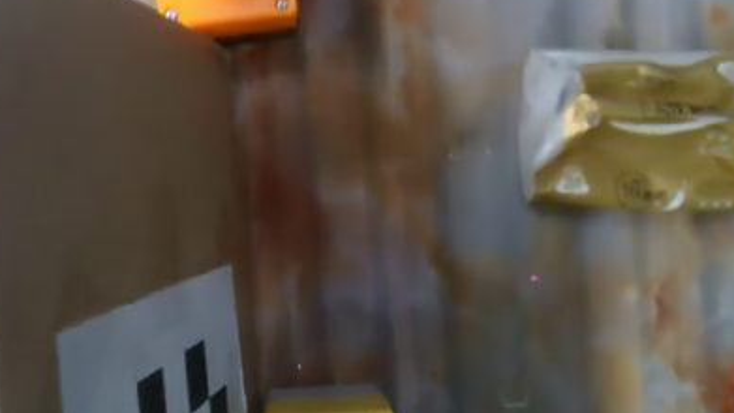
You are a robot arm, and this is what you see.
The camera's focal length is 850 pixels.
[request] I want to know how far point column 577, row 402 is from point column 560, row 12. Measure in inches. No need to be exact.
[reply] 9
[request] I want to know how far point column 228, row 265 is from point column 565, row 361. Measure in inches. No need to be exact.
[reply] 9
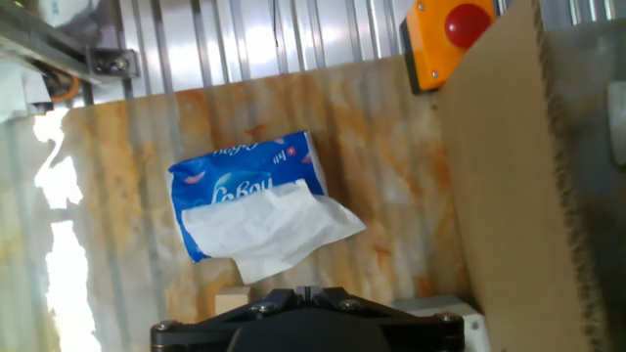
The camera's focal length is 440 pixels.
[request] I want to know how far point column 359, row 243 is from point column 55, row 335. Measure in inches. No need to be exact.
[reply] 13
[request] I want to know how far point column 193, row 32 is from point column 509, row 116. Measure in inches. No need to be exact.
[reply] 13
